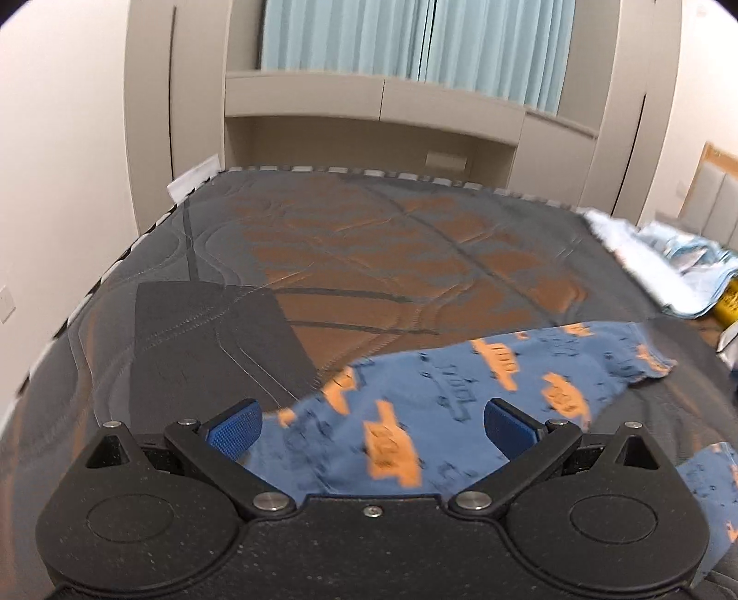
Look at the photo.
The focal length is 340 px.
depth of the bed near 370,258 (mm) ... 587
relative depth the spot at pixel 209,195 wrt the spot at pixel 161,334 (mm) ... 388
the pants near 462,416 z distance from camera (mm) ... 328
